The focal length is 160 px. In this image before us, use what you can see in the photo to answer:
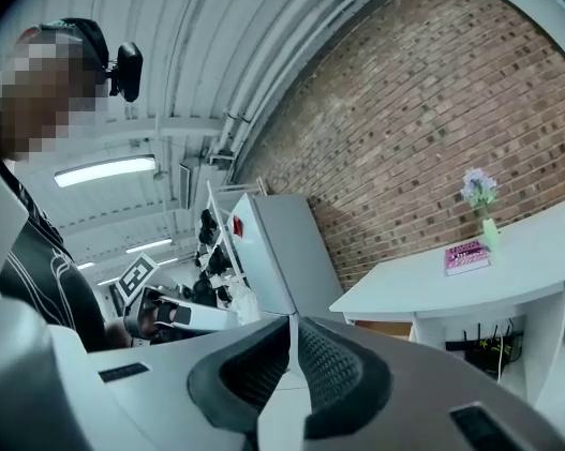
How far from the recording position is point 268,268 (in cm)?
106.9

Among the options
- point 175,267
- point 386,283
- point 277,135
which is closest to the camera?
point 386,283

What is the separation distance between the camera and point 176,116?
1.581 meters

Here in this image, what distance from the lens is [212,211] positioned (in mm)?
1736

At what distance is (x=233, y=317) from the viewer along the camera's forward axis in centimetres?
16.1

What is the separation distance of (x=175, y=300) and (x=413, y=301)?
0.641m

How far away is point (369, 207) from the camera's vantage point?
3.501ft

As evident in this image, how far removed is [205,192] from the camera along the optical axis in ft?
8.887

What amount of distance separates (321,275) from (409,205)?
812 millimetres

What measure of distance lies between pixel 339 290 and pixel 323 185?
3.008 feet

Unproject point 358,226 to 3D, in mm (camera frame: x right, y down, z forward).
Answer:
(580, 4, 1159)

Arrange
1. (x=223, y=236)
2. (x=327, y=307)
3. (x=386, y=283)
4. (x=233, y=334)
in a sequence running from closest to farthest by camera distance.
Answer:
1. (x=233, y=334)
2. (x=386, y=283)
3. (x=327, y=307)
4. (x=223, y=236)

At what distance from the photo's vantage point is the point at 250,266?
127.5 cm

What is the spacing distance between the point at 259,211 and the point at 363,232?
78.4 cm

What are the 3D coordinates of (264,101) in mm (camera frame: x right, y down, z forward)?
(-200, -1275, 1447)

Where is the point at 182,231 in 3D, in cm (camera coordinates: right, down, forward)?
(-285.6, 15.8, 427.6)

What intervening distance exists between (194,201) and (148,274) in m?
3.146

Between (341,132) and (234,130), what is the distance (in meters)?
1.340

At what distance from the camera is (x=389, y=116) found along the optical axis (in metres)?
0.823

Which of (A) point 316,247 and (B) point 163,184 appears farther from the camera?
(B) point 163,184

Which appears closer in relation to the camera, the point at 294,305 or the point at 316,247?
the point at 294,305

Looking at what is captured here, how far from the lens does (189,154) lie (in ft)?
7.245

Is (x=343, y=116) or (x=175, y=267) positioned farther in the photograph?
(x=175, y=267)
